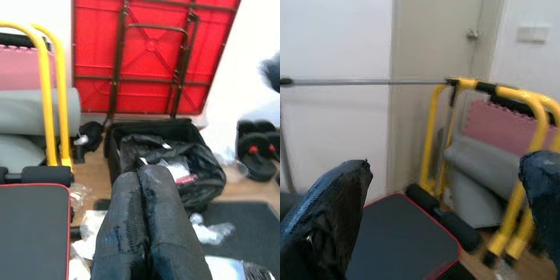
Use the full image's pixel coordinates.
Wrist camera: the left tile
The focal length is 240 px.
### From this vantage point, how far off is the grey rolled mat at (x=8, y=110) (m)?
Roughly 1.008 metres.

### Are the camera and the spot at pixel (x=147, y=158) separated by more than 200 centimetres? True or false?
False.

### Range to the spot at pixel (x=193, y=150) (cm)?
Its depth is about 118.5 centimetres.

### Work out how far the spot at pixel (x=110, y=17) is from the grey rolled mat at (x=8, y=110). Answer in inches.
About 25.7 inches apart.

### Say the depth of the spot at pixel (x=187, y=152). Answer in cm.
120.9 centimetres or so.

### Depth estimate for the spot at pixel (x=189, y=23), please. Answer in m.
Approximately 1.230 metres.

